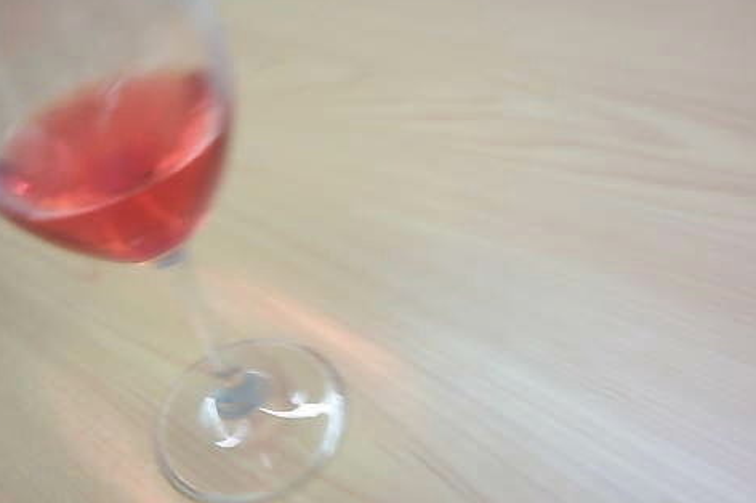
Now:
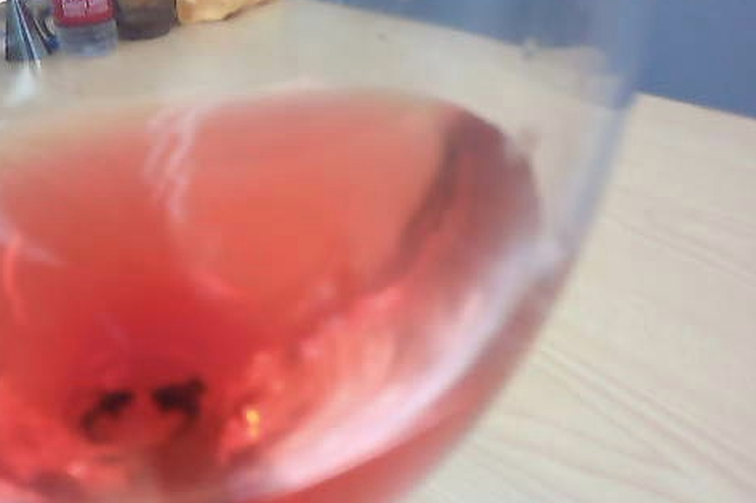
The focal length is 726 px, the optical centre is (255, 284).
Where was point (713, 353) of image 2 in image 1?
[532, 29]
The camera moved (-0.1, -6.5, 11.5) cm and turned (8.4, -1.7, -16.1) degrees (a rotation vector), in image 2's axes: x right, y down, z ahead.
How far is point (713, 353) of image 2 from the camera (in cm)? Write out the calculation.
Match in image 1: (532, 29)
Lens distortion: small
With the camera's turn undone = (532, 29) rotated by (-8.4, 1.7, 16.1) degrees = (592, 226)
Parallax in y = 226 - 353 = -127 px
Pixels from centre = 226 - 284 = -58 px
Depth = (focal length × move down - pixels from centre × move ahead) / parallax = (726 × (-6.5) - (-58) × 11.5) / (-127) = (-4719 - (-667)) / (-127) = -4052 / (-127) = 31.9 cm
